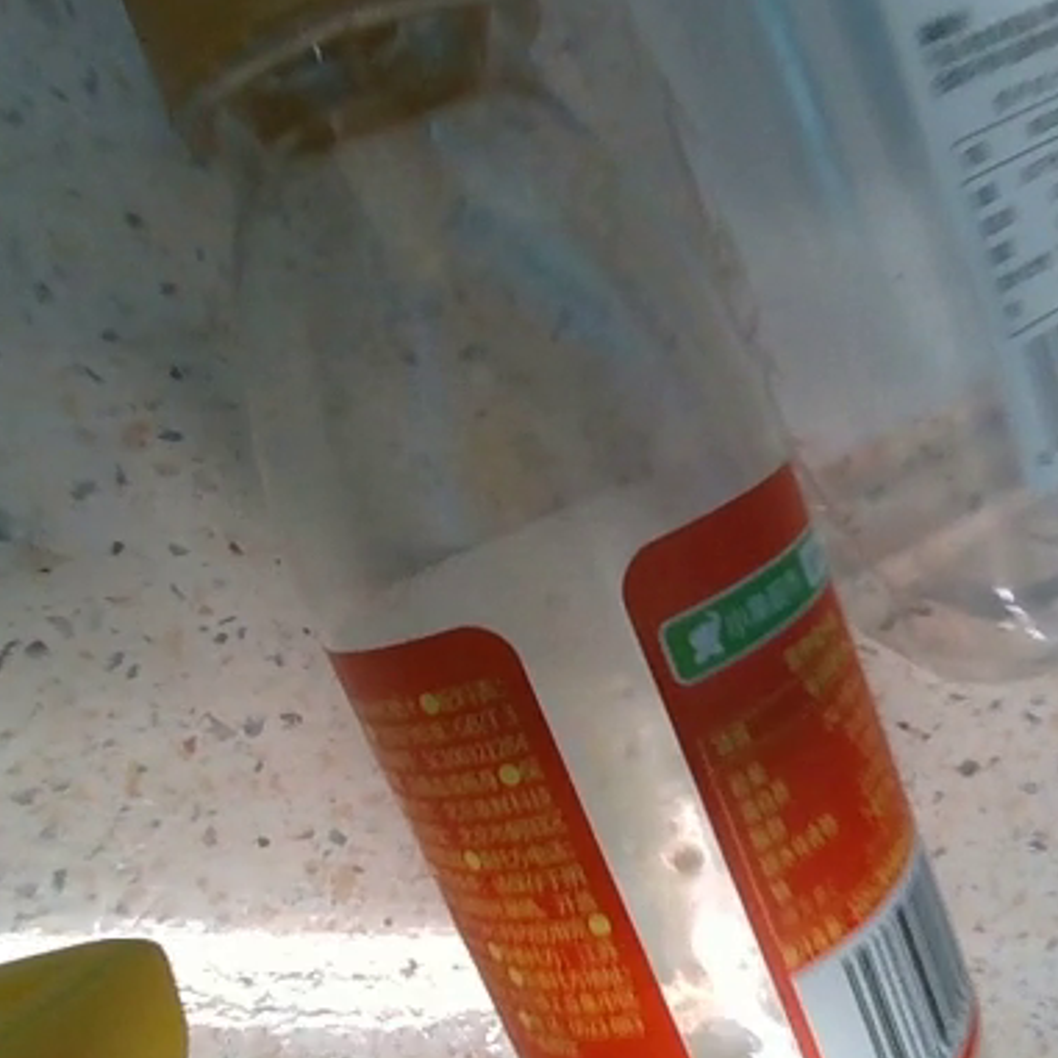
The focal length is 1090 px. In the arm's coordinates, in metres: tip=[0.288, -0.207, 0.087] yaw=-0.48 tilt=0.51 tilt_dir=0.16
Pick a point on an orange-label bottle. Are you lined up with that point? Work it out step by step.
Orange-label bottle: pixel (734, 606)
Spot straight below the gripper: (620, 923)
Gap right in the image ≈ 0.012 m
Gap up in the image ≈ 0.031 m
Image right, in the arm's axes = (cos(yaw), sin(yaw)) = (cos(-0.48), sin(-0.48)) = (0.887, -0.462)
Image up, in the arm's axes = (-sin(yaw), cos(yaw)) = (0.462, 0.887)
Move = gap right × image right + gap up × image up = 0.012 × (0.887, -0.462) + 0.031 × (0.462, 0.887) = (0.025, 0.022) m
Target = tip + move = (0.288, -0.207) + (0.025, 0.022) = (0.313, -0.185) m
Length of the move = √(0.025² + 0.022²) = 0.033 m
Lined up (within 0.02 m)? 0.033 ≥ 0.02, so no
